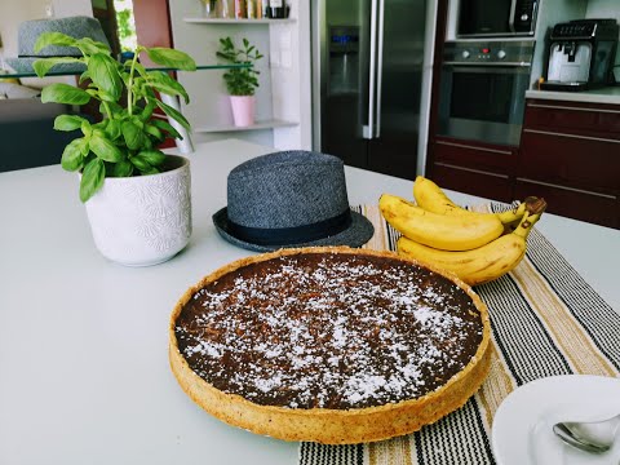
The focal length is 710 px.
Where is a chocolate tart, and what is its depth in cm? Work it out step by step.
Position in the image: (330, 345)
Opposite edges: (169, 342), (487, 345)
Apparent span = √((487 − 169)² + (345 − 342)²) = 318 px
Physical span ≈ 30.8 cm
Depth = focal length × physical span / apparent span = 710 × 30.8 / 318 = 68.8 cm
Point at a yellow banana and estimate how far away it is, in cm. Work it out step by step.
Position in the image: (481, 256)
Opposite edges: (399, 253), (526, 243)
Apparent span = √((526 − 399)² + (253 − 243)²) = 127 px
Physical span ≈ 14.7 cm
Depth = focal length × physical span / apparent span = 710 × 14.7 / 127 = 82.2 cm
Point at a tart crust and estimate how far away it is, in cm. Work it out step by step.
Position in the image: (332, 417)
Opposite edges: (175, 373), (479, 384)
Apparent span = √((479 − 175)² + (384 − 373)²) = 304 px
Physical span ≈ 26.3 cm
Depth = focal length × physical span / apparent span = 710 × 26.3 / 304 = 61.4 cm
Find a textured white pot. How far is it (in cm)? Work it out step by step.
Position in the image: (144, 216)
Opposite edges: (97, 247), (190, 184)
Apparent span = √((190 − 97)² + (247 − 184)²) = 112 px
Physical span ≈ 14.1 cm
Depth = focal length × physical span / apparent span = 710 × 14.1 / 112 = 89.4 cm
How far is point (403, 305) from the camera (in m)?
0.74
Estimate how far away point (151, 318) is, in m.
0.81
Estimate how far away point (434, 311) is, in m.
0.73
